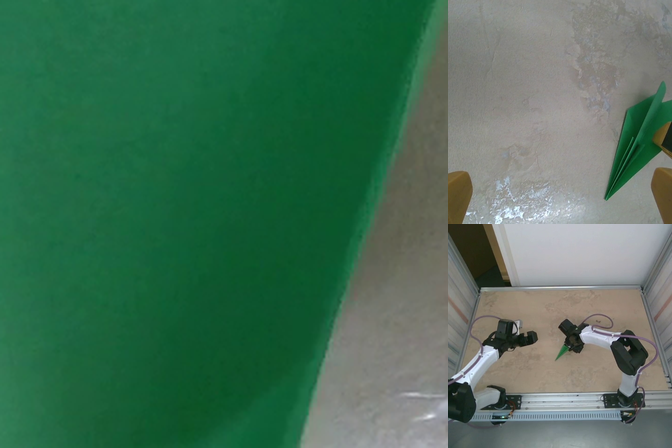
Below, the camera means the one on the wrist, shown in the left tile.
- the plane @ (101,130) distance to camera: 11.1 cm
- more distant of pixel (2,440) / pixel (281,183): pixel (2,440)
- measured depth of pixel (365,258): 10.5 cm
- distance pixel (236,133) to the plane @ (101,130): 1.9 cm
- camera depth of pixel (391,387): 10.9 cm
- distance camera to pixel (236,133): 10.5 cm
